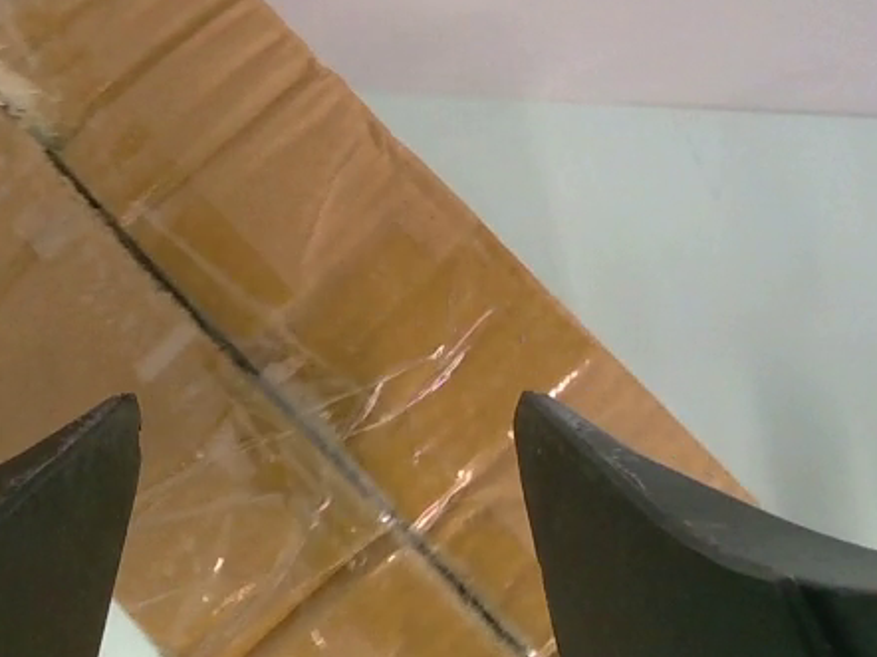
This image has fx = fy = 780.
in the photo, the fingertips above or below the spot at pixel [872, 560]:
above
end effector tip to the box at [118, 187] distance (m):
0.086
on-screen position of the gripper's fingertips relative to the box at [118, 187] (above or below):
below
